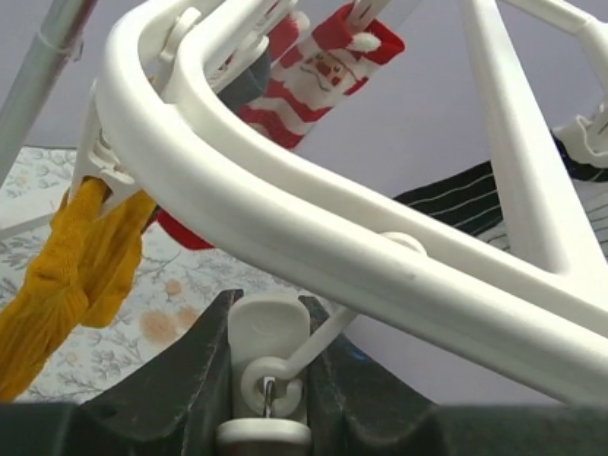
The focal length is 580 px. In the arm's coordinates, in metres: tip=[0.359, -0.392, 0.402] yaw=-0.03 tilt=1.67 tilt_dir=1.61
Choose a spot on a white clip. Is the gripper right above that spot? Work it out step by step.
White clip: pixel (272, 339)
Spot straight below the gripper: below the image
Error right in the image ≈ -0.012 m
Error up in the image ≈ -0.027 m (measured parallel to the ground, though from here the point appears above the landing spot)
Image right, in the arm's axes = (cos(yaw), sin(yaw)) = (cos(-0.03), sin(-0.03)) = (1.000, -0.030)
Image up, in the arm's axes = (-sin(yaw), cos(yaw)) = (0.030, 1.000)
Move = error right · image right + error up · image up = -0.012 · (1.000, -0.030) + (-0.027) · (0.030, 1.000) = (-0.013, -0.027) m
Goal = tip + move = (0.359, -0.392) + (-0.013, -0.027) = (0.346, -0.419) m
Length of the move = √((-0.013)² + (-0.027)²) = 0.030 m
Lined up (within 0.02 m)? 0.030 ≥ 0.02, so no
